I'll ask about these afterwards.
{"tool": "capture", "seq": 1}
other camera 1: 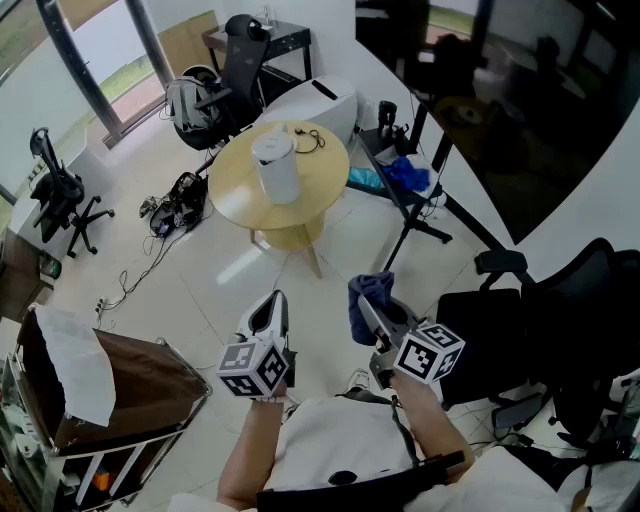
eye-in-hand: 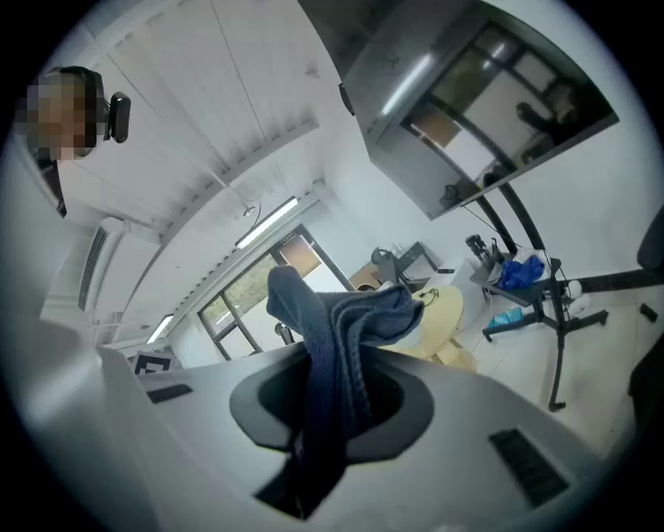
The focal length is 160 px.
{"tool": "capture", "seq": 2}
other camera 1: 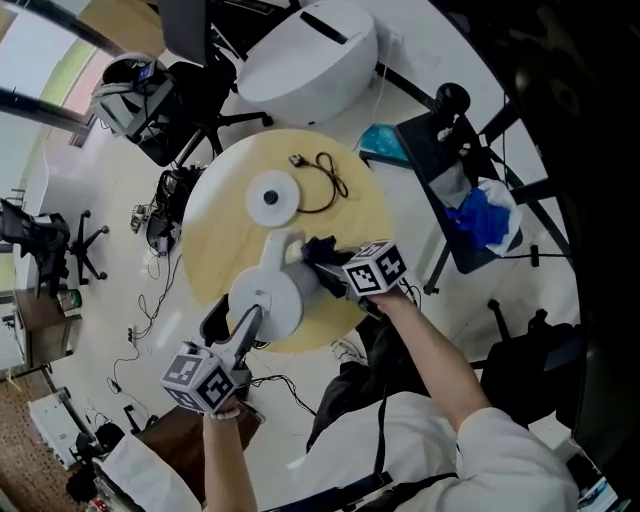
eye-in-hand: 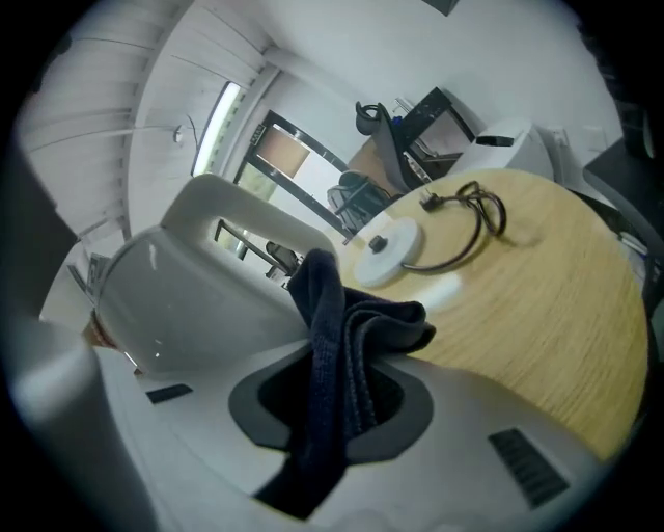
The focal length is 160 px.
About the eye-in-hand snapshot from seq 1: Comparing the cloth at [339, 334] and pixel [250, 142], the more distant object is pixel [250, 142].
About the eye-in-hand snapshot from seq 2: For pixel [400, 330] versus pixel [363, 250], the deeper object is pixel [363, 250].
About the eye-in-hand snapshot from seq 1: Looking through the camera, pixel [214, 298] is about 3208 mm away.
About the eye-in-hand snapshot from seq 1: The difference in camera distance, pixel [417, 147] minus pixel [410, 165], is -190 mm.
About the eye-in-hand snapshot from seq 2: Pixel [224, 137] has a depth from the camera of 1771 mm.
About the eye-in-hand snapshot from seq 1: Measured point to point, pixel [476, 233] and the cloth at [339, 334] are 1429 mm apart.
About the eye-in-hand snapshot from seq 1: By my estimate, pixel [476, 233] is 949 mm from the camera.
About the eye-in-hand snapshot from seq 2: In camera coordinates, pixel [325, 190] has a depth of 2525 mm.
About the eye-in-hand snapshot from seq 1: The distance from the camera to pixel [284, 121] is 1429 mm.
